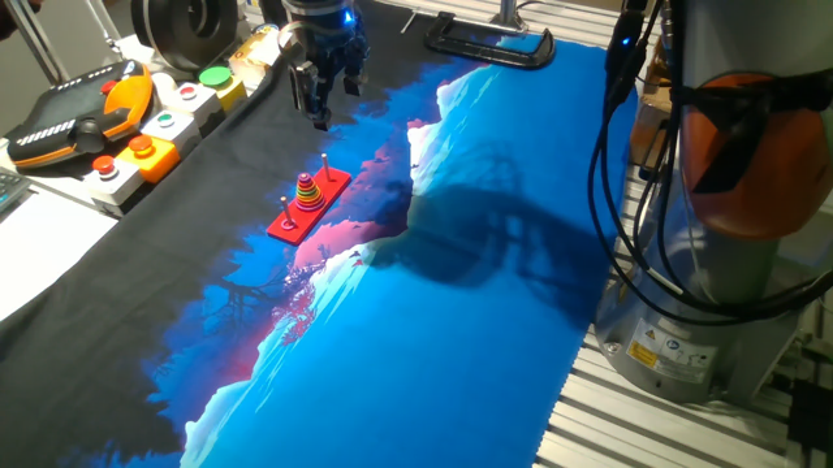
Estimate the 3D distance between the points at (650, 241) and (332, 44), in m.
0.449
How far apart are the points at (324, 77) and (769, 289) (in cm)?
58.3
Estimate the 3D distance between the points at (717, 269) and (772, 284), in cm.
6.3
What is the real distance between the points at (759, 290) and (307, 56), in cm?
59.1
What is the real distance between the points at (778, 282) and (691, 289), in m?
0.097
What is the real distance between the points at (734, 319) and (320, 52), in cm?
57.8
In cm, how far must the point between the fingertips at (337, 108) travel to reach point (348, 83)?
4.5
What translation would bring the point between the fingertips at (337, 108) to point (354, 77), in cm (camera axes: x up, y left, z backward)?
4.5, -2.4, -0.2
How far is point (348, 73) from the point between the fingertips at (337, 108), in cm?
5.3
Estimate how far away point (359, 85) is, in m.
0.857
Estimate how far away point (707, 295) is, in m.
0.658
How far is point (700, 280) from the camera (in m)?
0.660
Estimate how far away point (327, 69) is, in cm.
76.6
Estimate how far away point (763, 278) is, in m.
0.652
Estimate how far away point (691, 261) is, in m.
0.667
